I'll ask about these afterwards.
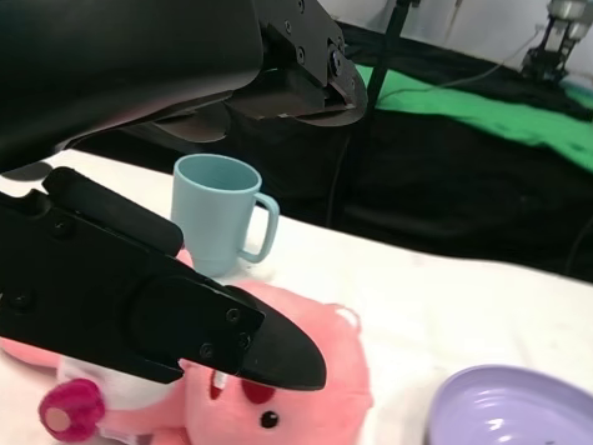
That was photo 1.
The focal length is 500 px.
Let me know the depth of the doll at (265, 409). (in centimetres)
25.7 centimeters
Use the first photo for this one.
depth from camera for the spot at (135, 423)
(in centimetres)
27.4 centimeters
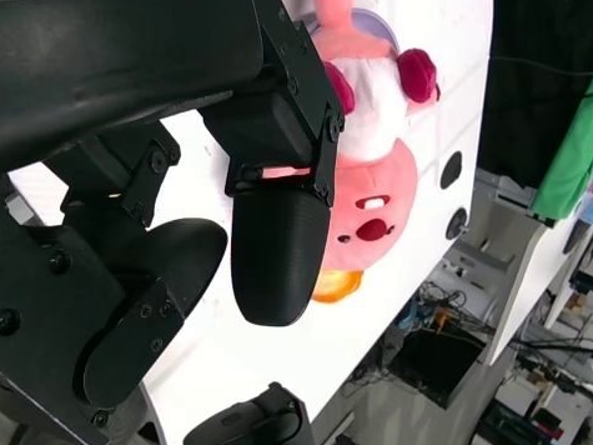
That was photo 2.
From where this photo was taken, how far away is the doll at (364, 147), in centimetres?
31.2 centimeters
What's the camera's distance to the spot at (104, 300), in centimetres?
9.0 centimeters
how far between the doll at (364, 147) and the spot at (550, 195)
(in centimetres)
84.4 centimeters
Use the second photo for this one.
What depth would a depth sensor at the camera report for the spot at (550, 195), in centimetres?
101.5 centimeters
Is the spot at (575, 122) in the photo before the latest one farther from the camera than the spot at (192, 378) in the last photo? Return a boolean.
true
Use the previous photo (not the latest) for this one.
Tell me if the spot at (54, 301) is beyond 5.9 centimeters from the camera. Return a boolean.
true
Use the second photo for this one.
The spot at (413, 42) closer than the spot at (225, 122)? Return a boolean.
false
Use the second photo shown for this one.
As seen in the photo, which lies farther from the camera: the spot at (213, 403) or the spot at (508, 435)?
the spot at (508, 435)
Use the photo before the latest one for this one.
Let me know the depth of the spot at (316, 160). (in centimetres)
90.6 centimeters
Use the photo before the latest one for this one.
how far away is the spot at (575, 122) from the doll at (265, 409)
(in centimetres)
103.5 centimeters
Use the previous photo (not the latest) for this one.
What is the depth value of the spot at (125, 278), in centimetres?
9.3 centimeters
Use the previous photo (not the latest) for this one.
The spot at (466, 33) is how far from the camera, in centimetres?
164.5 centimeters
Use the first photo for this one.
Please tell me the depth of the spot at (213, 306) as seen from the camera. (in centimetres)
10.7 centimeters
